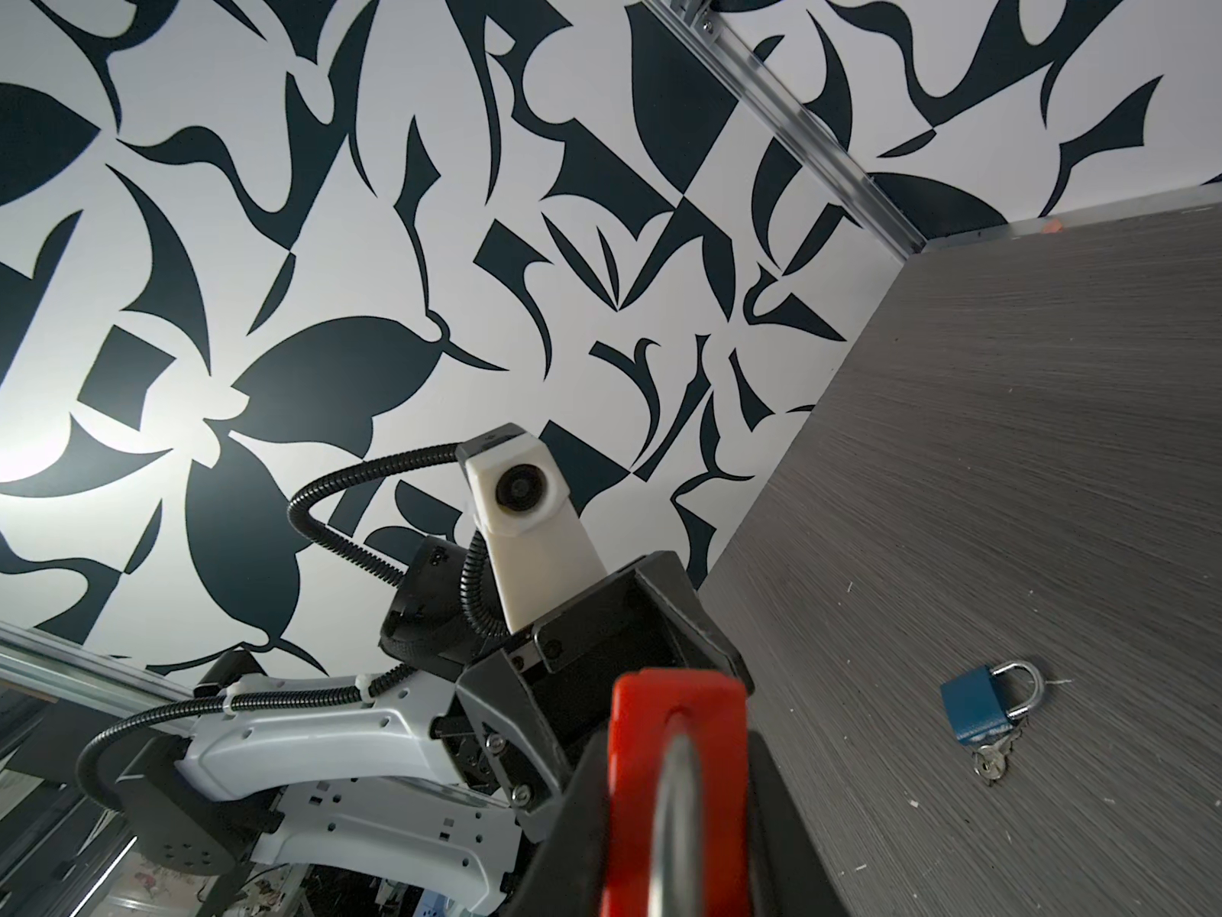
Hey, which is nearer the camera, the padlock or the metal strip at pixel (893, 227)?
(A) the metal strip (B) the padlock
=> (B)
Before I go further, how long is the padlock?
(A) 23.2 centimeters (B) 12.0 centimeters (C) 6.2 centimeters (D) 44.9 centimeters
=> (C)
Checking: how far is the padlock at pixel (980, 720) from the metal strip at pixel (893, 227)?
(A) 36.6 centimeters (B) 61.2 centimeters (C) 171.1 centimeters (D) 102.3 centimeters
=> (B)
